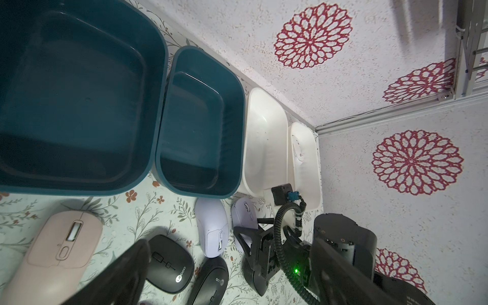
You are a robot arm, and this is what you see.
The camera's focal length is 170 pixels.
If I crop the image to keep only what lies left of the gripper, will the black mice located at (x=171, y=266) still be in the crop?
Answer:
yes
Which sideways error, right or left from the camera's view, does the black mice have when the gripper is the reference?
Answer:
left
